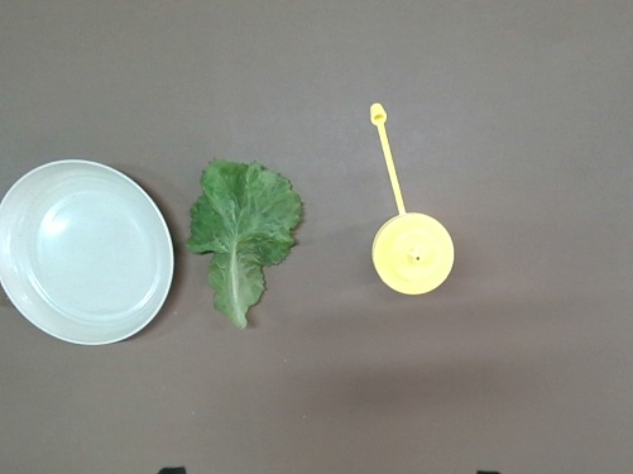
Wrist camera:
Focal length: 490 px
Could you tell me the width of the lettuce leaf? Give it in cm.
Answer: 11
Compute the depth of the lettuce leaf in camera coordinates. Give it in cm.
Answer: 52
